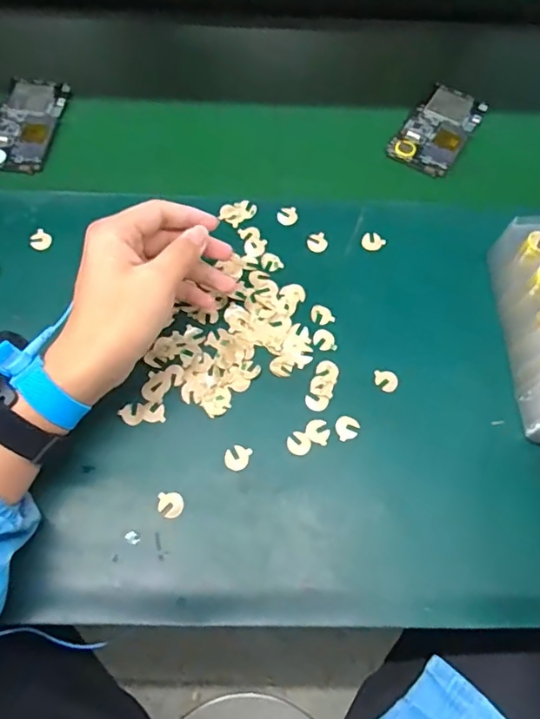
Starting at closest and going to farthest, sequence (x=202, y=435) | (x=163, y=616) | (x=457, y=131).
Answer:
(x=163, y=616) → (x=202, y=435) → (x=457, y=131)

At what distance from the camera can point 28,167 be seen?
52.8cm

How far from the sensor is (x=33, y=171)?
1.728 ft

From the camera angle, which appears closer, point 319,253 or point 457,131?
point 319,253

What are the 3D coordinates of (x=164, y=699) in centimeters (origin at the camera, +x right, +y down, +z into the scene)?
(-18.5, 59.6, 96.5)

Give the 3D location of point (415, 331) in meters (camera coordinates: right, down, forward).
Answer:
(0.121, -0.024, 0.458)

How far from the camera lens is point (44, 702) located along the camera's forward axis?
0.515 m

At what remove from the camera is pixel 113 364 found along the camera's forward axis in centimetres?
35.6

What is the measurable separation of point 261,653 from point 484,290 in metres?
0.850

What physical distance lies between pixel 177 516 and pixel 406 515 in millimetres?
164

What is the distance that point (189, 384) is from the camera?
0.429 metres

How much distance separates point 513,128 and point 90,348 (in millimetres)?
488

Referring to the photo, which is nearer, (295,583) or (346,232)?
(295,583)

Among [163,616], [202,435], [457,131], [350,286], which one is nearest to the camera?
[163,616]

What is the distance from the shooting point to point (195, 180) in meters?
0.555

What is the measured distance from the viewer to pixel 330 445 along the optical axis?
0.414 m

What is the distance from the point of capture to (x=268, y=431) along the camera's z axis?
1.368 ft

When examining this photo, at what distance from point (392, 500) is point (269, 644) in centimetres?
77.2

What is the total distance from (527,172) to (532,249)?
15.1cm

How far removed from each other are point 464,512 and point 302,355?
16.8cm

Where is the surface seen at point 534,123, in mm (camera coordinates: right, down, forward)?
(275, -246, 566)

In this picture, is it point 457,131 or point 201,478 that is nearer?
point 201,478

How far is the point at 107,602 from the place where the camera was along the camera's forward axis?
37.2 centimetres
